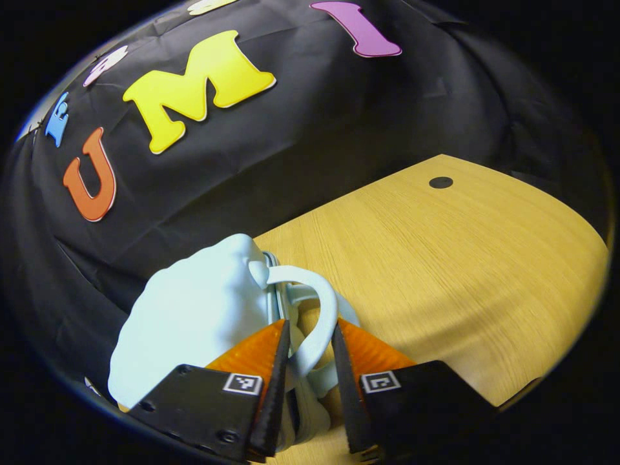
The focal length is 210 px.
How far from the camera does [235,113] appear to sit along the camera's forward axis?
0.33 meters

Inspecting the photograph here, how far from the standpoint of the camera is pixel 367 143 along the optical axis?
15.78 inches

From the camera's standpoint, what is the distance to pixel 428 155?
1.426 ft

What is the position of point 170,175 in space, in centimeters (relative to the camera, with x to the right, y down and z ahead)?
(-32.5, -15.1, 38.2)

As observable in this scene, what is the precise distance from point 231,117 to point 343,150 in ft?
0.83

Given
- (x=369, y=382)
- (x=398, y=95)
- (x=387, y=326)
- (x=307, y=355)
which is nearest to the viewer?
(x=369, y=382)

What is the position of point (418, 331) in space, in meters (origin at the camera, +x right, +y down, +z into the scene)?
(0.119, 0.124, 0.179)

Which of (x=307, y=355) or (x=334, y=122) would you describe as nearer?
(x=307, y=355)

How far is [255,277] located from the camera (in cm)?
16.9

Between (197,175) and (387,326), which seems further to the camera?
(197,175)

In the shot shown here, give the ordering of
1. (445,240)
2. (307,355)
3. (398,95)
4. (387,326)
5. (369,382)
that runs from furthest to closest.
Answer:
(398,95) → (445,240) → (387,326) → (307,355) → (369,382)

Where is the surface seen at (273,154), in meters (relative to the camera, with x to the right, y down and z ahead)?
(-0.076, -0.184, 0.395)

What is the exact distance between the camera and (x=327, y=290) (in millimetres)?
147

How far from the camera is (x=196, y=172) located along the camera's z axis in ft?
1.28

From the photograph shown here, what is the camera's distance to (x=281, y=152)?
394 millimetres

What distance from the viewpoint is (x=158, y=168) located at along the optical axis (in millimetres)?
367

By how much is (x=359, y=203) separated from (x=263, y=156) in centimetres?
23.5

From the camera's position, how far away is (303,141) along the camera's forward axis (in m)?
0.39

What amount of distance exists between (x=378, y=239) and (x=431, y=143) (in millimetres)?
347

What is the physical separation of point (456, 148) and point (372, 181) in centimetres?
27.7

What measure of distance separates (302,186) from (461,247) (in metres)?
0.34

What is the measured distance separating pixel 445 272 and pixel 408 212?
0.521 feet

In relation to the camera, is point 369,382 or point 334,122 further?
point 334,122
